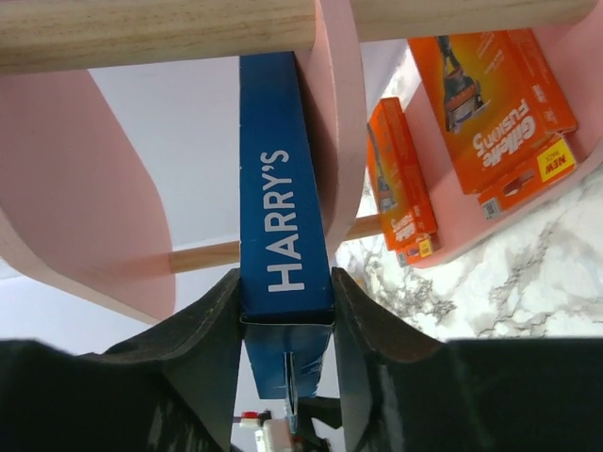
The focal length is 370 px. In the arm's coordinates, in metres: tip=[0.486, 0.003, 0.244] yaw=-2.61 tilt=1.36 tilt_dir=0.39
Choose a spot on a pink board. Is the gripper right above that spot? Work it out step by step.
Pink board: at (85, 231)
Spot straight below the gripper: right of the picture
Offset right in the picture ≈ -0.106 m
Offset up in the picture ≈ -0.047 m
Picture right, in the arm's axes = (cos(yaw), sin(yaw)) = (cos(-2.61), sin(-2.61)) = (-0.862, -0.507)
Picture up, in the arm's axes = (-sin(yaw), cos(yaw)) = (0.507, -0.862)
Move = offset right × picture right + offset up × picture up = -0.106 × (-0.862, -0.507) + (-0.047) × (0.507, -0.862) = (0.068, 0.094) m
Goal = tip + move = (0.486, 0.003) + (0.068, 0.094) = (0.554, 0.097) m
Length of the move = √(0.068² + 0.094²) = 0.116 m
Lined up (within 0.02 m)? 0.116 ≥ 0.02, so no
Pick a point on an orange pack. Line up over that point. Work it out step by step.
Orange pack: at (394, 169)
Spot straight below the gripper: right of the picture
Offset right in the picture ≈ -0.248 m
Offset up in the picture ≈ -0.134 m
Picture right, in the arm's axes = (cos(yaw), sin(yaw)) = (cos(-2.61), sin(-2.61)) = (-0.862, -0.507)
Picture up, in the arm's axes = (-sin(yaw), cos(yaw)) = (0.507, -0.862)
Move = offset right × picture right + offset up × picture up = -0.248 × (-0.862, -0.507) + (-0.134) × (0.507, -0.862) = (0.146, 0.241) m
Goal = tip + move = (0.486, 0.003) + (0.146, 0.241) = (0.632, 0.244) m
Length of the move = √(0.146² + 0.241²) = 0.282 m
Already lined up (within 0.02 m)? 0.282 ≥ 0.02, so no
